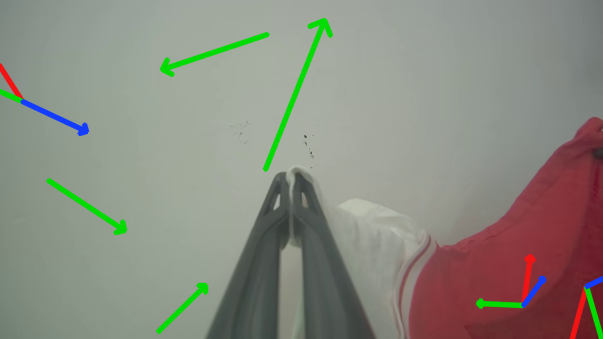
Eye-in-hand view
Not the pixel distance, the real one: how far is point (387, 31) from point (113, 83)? about 48.1 cm
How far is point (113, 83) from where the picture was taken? about 36.1 cm
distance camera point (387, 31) about 42.1 cm
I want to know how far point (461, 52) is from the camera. about 42.7 cm
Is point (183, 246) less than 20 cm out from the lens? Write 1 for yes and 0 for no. 0
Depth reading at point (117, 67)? about 36.4 cm
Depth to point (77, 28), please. about 35.5 cm
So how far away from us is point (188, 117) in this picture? about 37.8 cm
